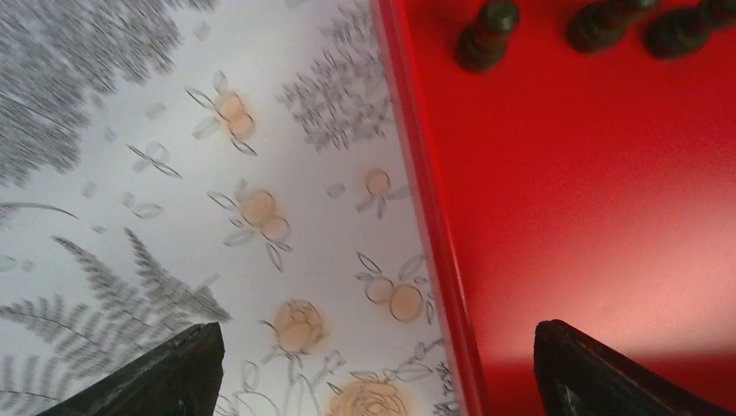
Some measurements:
[request] Is the spot at pixel (410,29) less than 5.3 cm from the camera?
A) No
B) Yes
[reply] A) No
[request] Estimate the camera's range to the spot at pixel (398,184).
A) 12.8 cm
B) 8.8 cm
C) 18.6 cm
[reply] A) 12.8 cm
[request] What distance is the spot at pixel (706,347) from the camera at?
A) 12.1 cm
B) 26.2 cm
C) 56.6 cm
[reply] A) 12.1 cm
[request] Distance of the spot at pixel (390,148) relative to the spot at pixel (398,184)?
A) 13.1 cm
B) 2.7 cm
C) 6.0 cm
D) 1.2 cm
[reply] D) 1.2 cm
[request] So how far away from us is the spot at pixel (390,148) in this picture?
A) 27.0 cm
B) 12.8 cm
[reply] B) 12.8 cm
[request] I want to know how far the spot at pixel (497,123) is from the camera.
A) 20.0 cm
B) 12.6 cm
[reply] B) 12.6 cm
